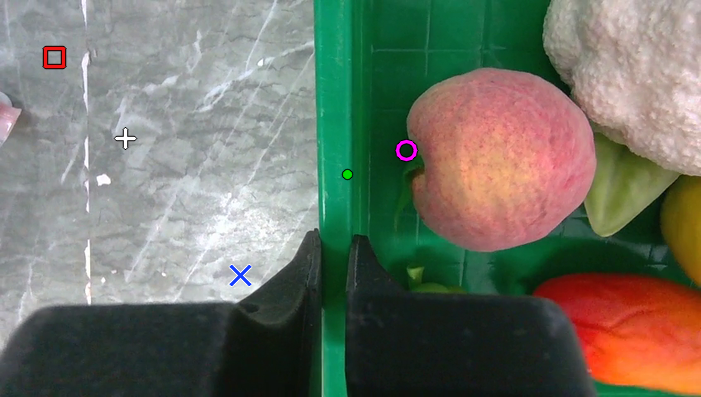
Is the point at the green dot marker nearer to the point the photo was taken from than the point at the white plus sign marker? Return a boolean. true
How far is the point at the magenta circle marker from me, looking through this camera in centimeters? 17.1 centimetres
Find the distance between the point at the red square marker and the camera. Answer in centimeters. 17.2 centimetres
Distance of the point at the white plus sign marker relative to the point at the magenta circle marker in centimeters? 14.3 centimetres
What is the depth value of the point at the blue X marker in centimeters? 20.4 centimetres
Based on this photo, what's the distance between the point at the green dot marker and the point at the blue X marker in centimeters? 12.1 centimetres
